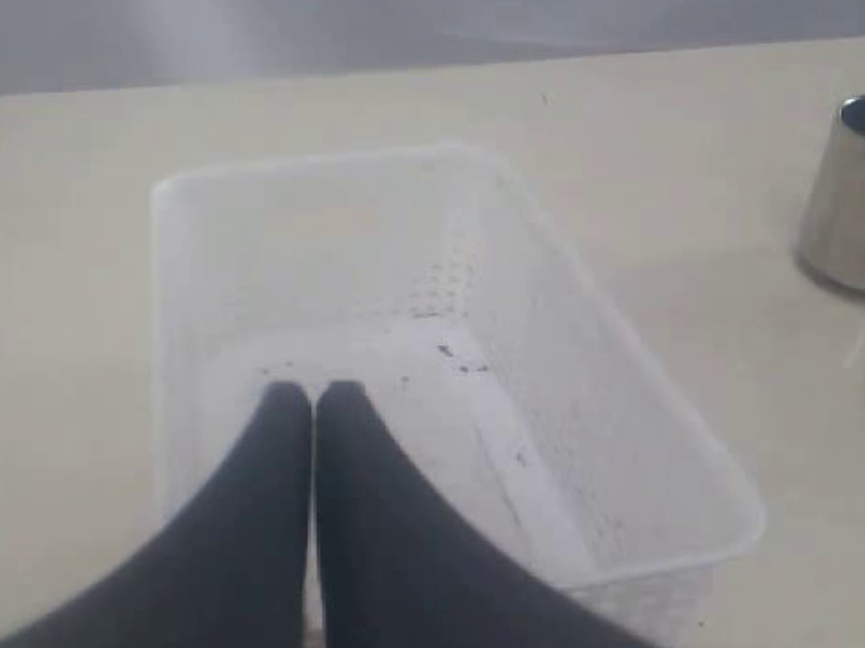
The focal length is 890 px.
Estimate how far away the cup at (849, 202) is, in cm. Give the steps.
Real size ≈ 8.9 cm
Opposite edges: (849, 100), (849, 286)
Size in the image = 286 - 100 = 186 px
Depth = focal length * real size / size in the image = 890 * 8.9 / 186 = 42.6 cm
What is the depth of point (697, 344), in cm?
41.0
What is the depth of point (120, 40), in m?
0.73
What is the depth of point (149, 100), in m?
0.67
